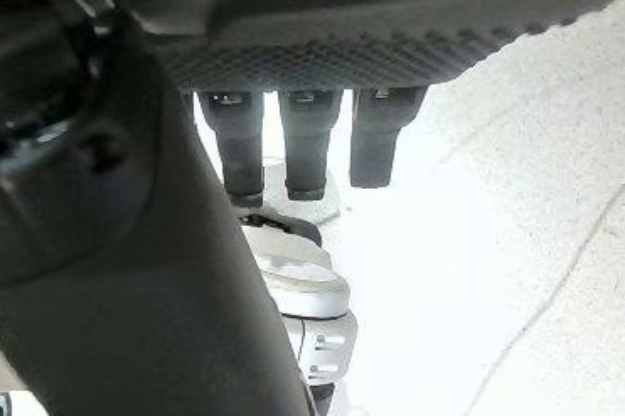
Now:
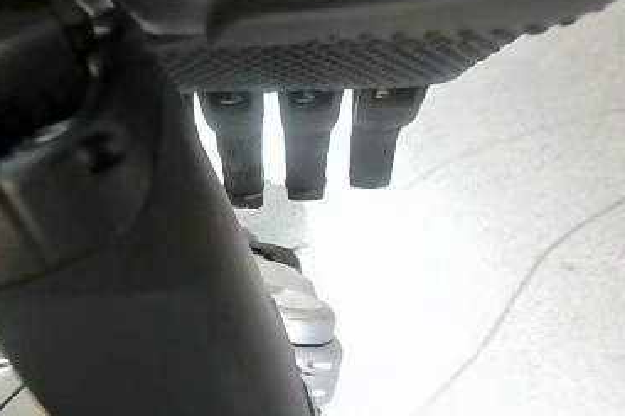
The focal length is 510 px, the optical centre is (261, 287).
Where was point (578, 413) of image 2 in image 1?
[619, 384]
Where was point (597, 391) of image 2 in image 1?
out of view
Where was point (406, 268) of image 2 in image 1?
[434, 236]
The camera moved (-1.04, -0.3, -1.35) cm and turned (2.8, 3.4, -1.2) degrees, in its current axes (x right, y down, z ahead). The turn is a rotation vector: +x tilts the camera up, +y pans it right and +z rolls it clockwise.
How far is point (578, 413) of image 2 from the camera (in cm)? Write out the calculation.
Same point in image 1: (619, 384)
Lens distortion: small
With the camera's turn undone = (619, 384) rotated by (-2.8, -3.4, 1.2) degrees = (577, 413)
Disparity in x = 577 - 578 = -1 px, too small to triangulate
Depth by eye ≈ 67.9 cm
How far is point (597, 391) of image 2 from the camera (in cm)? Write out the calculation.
Same point in image 1: out of view, so can't triangulate
Depth by eye ≈ 67.1 cm
